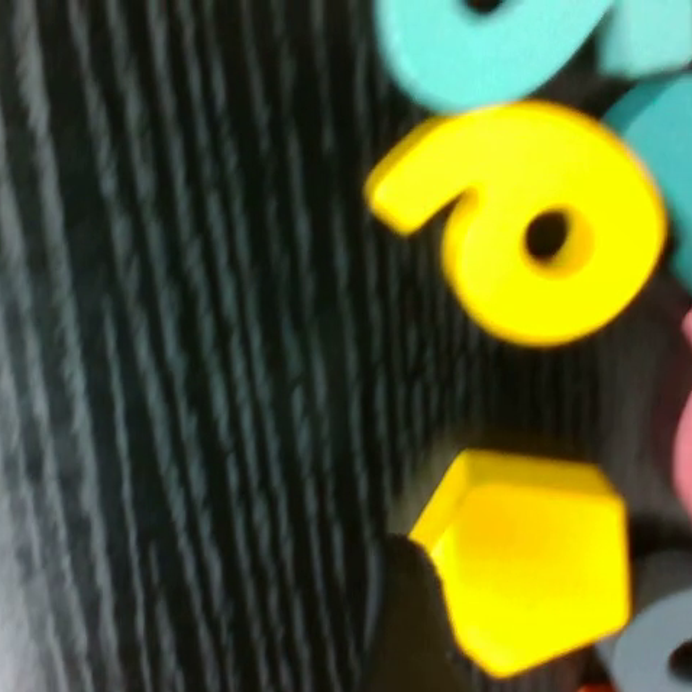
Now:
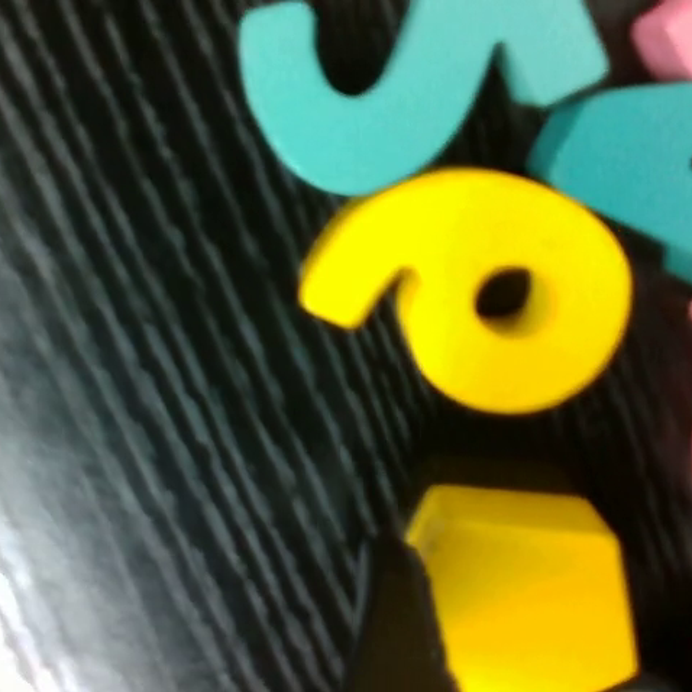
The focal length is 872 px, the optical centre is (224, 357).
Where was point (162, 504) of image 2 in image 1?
[173, 368]
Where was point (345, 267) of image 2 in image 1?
[420, 173]
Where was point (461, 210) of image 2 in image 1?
[537, 148]
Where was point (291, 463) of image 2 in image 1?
[304, 357]
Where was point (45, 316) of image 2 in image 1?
[116, 157]
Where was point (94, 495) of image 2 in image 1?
[113, 344]
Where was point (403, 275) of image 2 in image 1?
[463, 197]
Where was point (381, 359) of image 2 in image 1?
[413, 278]
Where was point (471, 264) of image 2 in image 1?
[531, 196]
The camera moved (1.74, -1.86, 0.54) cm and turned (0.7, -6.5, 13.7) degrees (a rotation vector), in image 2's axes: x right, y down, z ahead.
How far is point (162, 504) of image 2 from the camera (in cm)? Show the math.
Same point in image 1: (173, 368)
Lens distortion: small
Without the rotation = (173, 368) rotated by (-0.7, 6.5, -13.7) degrees = (276, 379)
Disparity in y = 379 - 504 = -125 px
Pixels from centre = 379 - 357 = 22 px
Depth = (focal length × move down - pixels from centre × move ahead) / disparity = (872 × (-1.86) - 22 × 0.54) / (-125) = (-1621.92 - 11.88) / (-125) = -1633.8 / (-125) = 13.1 cm
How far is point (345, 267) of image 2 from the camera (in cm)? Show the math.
Same point in image 1: (420, 173)
Lens distortion: small
Without the rotation = (420, 173) rotated by (-0.7, 6.5, -13.7) degrees = (475, 125)
Disparity in y = 125 - 267 = -142 px
Pixels from centre = 125 - 357 = -232 px
Depth = (focal length × move down - pixels from centre × move ahead) / disparity = (872 × (-1.86) - (-232) × 0.54) / (-142) = (-1621.92 - (-125.28)) / (-142) = -1496.64 / (-142) = 10.5 cm
